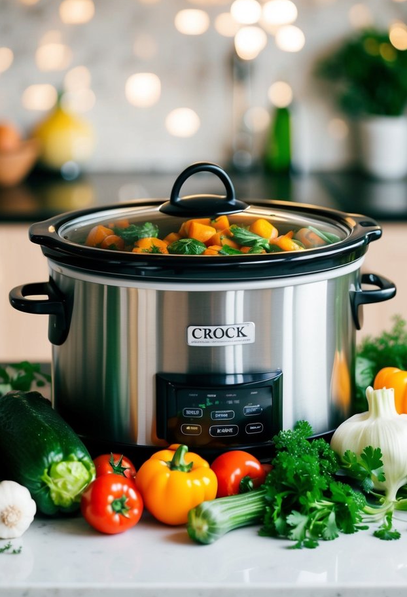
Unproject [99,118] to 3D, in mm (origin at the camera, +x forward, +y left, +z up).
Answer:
(3222, 381, 658)

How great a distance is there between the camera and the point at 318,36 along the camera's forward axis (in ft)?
10.4

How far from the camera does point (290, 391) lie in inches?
46.0

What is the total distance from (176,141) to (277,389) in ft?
7.31

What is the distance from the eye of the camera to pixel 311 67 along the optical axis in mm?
3212

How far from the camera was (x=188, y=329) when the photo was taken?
111 cm

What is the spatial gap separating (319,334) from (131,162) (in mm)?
2205

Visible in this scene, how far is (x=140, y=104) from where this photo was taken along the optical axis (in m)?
3.21

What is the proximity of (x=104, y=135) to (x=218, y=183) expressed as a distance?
1.65 ft

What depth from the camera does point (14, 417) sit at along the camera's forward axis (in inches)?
43.7

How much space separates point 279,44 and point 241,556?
8.22ft

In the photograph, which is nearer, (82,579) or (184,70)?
(82,579)

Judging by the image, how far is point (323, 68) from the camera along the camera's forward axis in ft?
10.5

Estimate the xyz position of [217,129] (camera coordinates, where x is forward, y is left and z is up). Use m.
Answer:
(3.25, -0.05, 0.62)

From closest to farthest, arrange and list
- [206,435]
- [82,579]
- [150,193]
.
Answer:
[82,579], [206,435], [150,193]

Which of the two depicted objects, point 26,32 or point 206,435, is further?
point 26,32

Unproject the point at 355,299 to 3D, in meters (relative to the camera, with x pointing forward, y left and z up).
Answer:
(1.24, -0.21, 0.00)

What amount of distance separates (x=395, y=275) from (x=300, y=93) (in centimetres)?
91

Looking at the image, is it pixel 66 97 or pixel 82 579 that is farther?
pixel 66 97

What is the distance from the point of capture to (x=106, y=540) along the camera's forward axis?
40.9 inches

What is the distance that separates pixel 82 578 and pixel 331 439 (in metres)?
0.38

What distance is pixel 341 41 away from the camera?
319 centimetres

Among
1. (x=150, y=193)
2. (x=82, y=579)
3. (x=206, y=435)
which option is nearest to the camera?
(x=82, y=579)
